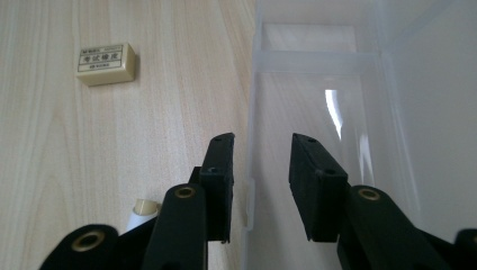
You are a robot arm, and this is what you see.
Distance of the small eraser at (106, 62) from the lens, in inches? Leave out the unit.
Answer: 6.0
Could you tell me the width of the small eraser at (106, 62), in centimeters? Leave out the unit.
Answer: 2.3
